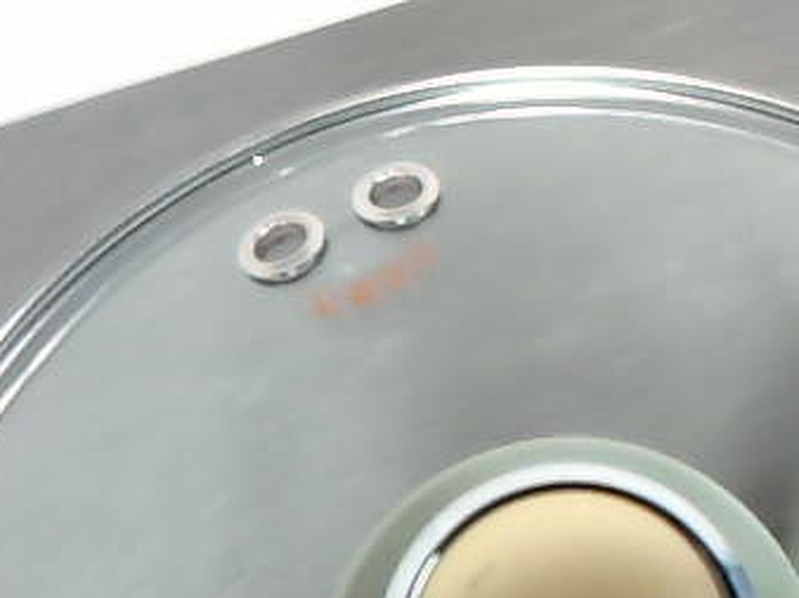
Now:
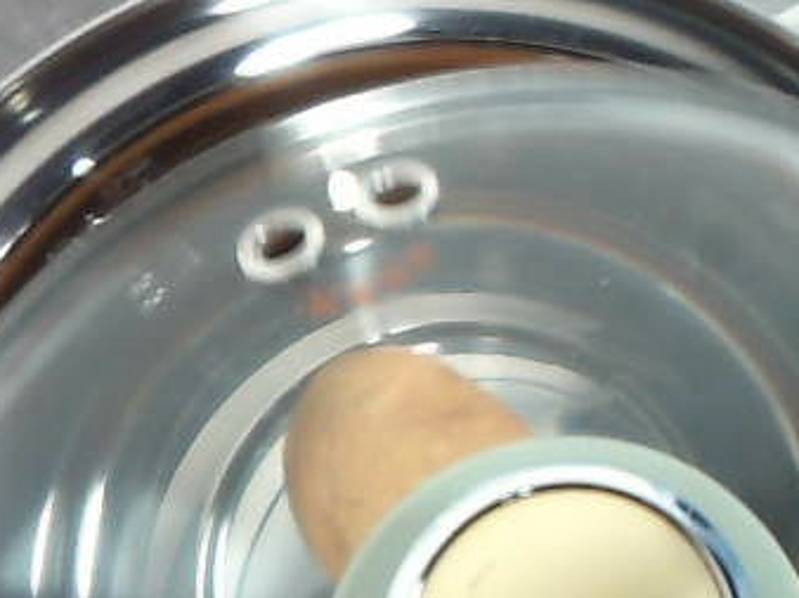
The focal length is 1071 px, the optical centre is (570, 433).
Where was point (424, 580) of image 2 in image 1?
moved
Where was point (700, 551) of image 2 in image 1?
moved
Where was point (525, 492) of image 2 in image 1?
moved
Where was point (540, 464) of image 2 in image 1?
moved
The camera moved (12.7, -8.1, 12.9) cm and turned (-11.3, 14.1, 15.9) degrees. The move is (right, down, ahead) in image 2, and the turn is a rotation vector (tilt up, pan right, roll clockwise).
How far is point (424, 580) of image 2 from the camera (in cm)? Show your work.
Match in image 1: it moved, so can't triangulate
Depth ≈ 11.9 cm
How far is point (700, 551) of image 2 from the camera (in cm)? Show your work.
Match in image 1: it moved, so can't triangulate
Depth ≈ 11.9 cm
